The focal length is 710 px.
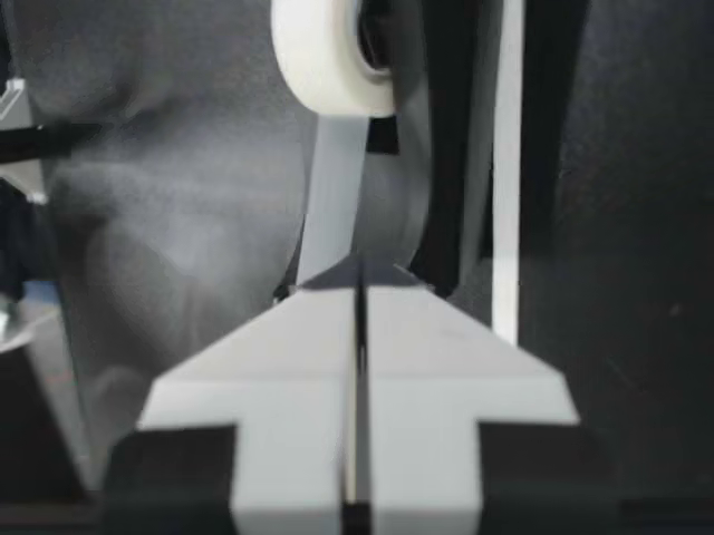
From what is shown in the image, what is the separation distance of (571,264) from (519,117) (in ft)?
0.16

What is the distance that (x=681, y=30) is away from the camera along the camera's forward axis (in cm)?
18.6

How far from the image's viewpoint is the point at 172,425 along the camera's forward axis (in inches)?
2.51

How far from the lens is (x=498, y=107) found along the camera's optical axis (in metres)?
0.23

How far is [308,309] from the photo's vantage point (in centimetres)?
9.0

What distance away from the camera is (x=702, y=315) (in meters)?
0.21

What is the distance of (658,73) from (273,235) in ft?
0.56

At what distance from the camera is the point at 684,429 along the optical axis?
0.722 ft

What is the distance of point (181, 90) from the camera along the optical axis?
32.1cm

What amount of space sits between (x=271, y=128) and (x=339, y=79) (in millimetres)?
109

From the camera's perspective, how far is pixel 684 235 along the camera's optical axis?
202 millimetres

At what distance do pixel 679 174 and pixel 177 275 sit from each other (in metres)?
0.25

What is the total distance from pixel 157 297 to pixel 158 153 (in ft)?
0.27

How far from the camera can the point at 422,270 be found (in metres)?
0.21

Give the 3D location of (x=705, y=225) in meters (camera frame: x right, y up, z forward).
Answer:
(0.098, 0.015, 0.197)

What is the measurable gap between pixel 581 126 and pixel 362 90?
0.07 meters

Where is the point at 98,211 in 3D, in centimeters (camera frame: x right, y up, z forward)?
(-14.1, 3.7, 39.5)

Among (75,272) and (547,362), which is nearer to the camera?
(547,362)

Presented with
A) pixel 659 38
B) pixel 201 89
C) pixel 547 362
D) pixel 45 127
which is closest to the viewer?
pixel 659 38

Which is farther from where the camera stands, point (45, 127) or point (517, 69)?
point (45, 127)

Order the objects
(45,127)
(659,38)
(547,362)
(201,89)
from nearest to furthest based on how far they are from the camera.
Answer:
(659,38), (547,362), (201,89), (45,127)

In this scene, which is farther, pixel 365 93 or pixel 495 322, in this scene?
pixel 495 322

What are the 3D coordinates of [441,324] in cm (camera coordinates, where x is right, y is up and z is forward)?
(1.0, -0.5, 8.3)
